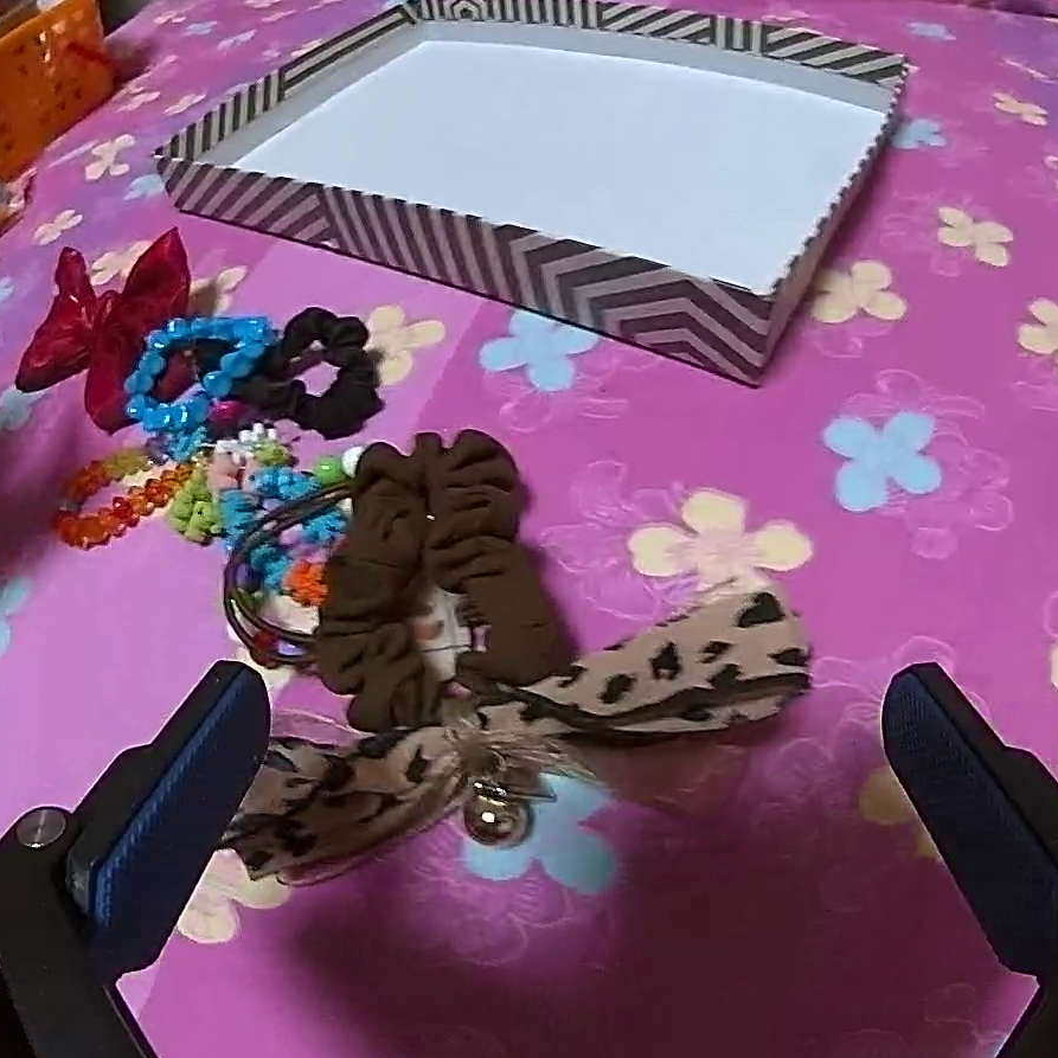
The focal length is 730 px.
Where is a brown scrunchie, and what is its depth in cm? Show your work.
Pixel: (436, 517)
Endpoints: (321, 609), (517, 544)
Size in the image = √((517 − 321)² + (609 − 544)²) = 206 px
Real size ≈ 4.8 cm
Distance = focal length × real size / size in the image = 730 × 4.8 / 206 = 17.0 cm
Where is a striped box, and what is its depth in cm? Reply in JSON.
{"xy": [725, 329], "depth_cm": 20.9}
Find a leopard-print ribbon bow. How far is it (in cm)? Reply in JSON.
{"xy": [719, 666], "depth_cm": 12.6}
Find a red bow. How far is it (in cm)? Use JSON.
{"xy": [94, 334], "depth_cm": 25.6}
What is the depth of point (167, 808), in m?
0.071
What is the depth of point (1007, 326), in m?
0.228
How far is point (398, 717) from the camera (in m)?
0.147
